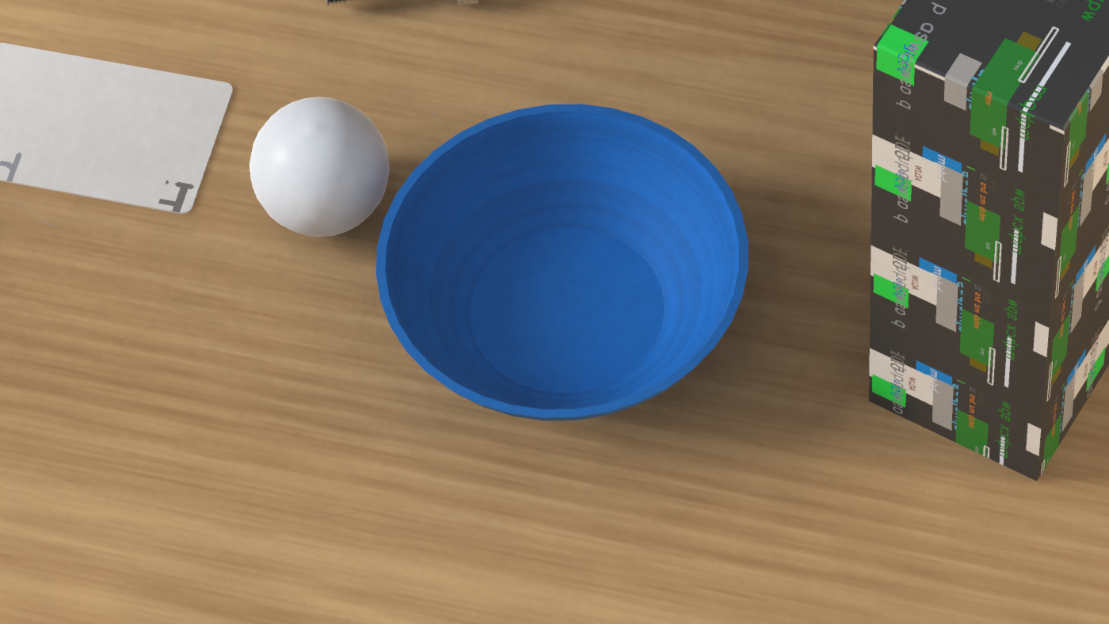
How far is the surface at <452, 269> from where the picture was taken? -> about 1.42 m
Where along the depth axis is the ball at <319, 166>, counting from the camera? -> about 1.40 m
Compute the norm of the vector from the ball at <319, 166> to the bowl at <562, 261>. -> about 0.09 m
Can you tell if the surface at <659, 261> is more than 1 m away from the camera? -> yes
